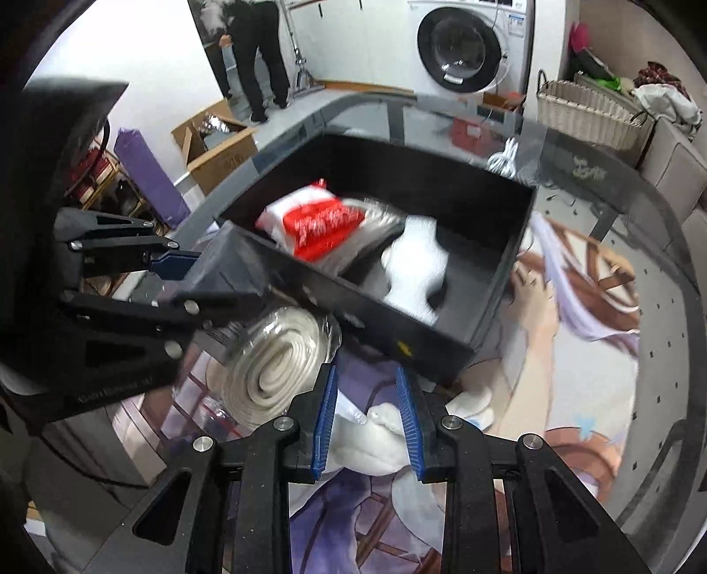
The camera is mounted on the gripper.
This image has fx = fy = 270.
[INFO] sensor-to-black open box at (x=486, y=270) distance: 18.4 centimeters
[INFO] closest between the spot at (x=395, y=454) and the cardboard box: the spot at (x=395, y=454)
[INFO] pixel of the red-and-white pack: (x=321, y=225)
